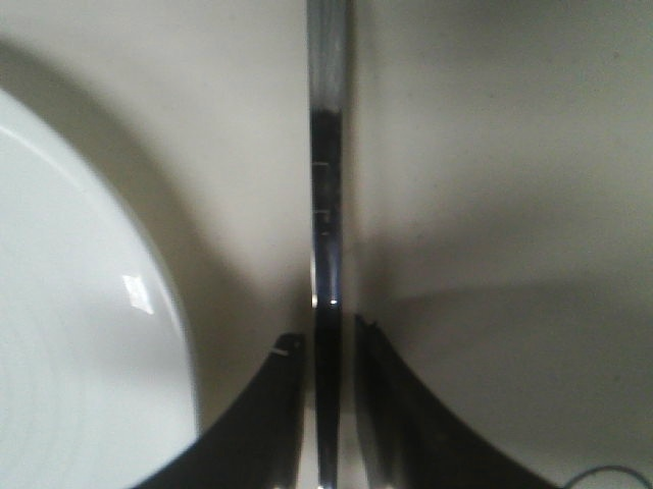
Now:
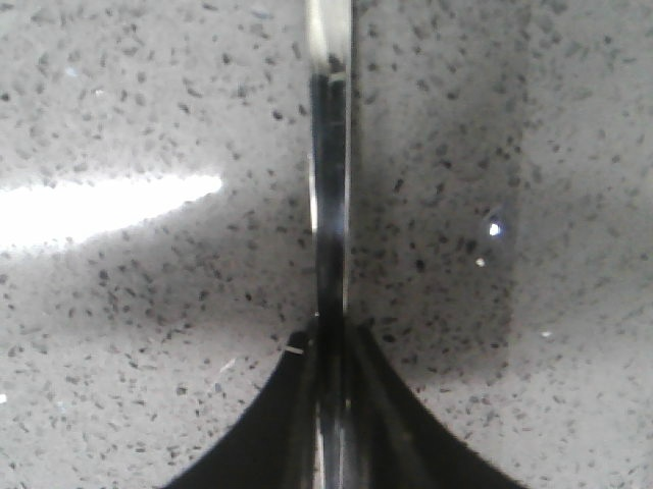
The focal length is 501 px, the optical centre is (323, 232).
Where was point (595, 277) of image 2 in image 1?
out of view
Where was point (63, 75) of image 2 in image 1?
out of view
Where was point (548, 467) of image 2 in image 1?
out of view
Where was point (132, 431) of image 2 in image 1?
out of view
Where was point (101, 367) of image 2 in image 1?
out of view
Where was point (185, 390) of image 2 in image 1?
out of view
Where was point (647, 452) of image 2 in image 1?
out of view
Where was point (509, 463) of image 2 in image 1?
out of view
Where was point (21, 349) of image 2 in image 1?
out of view
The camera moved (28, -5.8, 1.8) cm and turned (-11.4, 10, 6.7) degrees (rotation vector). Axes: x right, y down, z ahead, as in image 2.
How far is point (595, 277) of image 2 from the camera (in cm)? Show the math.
In image 1: out of view, so can't triangulate
Estimated depth ≈ 12.5 cm
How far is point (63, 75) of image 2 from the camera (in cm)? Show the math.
In image 1: out of view, so can't triangulate
Estimated depth ≈ 10.0 cm
